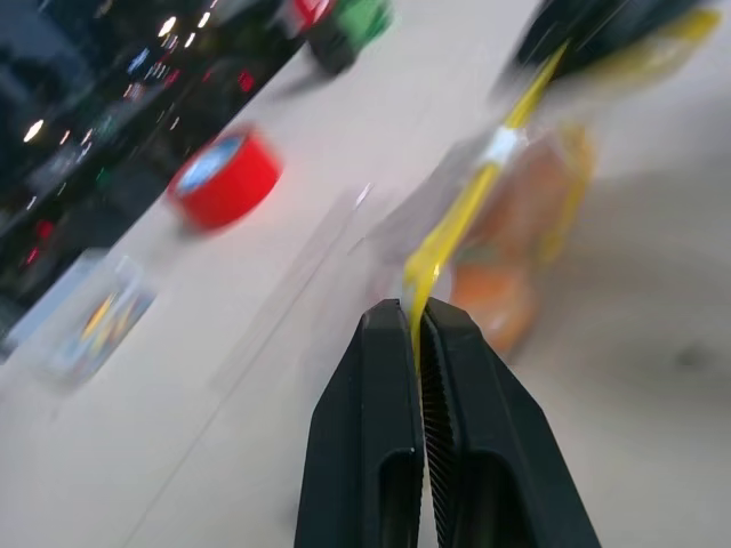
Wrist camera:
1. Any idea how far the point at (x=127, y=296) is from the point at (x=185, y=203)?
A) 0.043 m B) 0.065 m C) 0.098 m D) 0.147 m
C)
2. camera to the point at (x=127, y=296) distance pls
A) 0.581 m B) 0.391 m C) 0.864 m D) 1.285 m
B)
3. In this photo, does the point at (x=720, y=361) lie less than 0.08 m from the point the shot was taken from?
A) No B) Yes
A)
